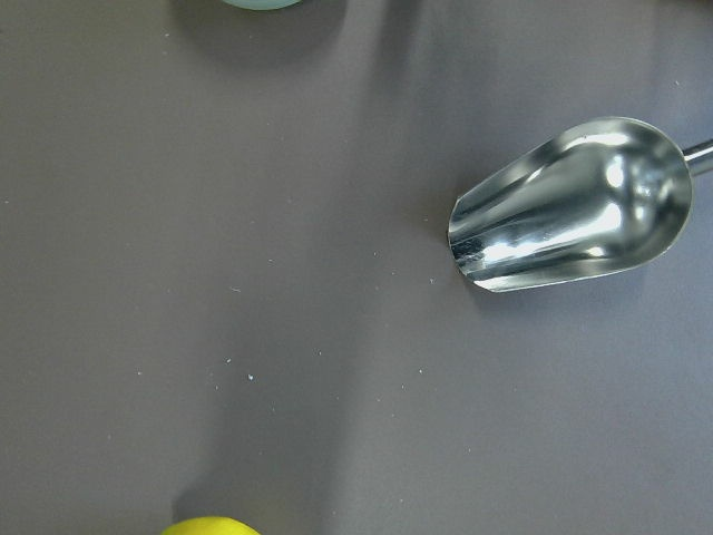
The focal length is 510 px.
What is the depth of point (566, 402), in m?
0.345
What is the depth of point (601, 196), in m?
0.319
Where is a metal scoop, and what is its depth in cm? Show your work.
Location: (575, 205)
Opposite edges: (568, 130), (596, 276)
Apparent size = sqrt((596 - 568)^2 + (276 - 130)^2) = 149 px
Real size: about 9.5 cm
Depth = focal length * real size / apparent size = 510 * 9.5 / 149 = 32.5 cm
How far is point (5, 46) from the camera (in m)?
0.392
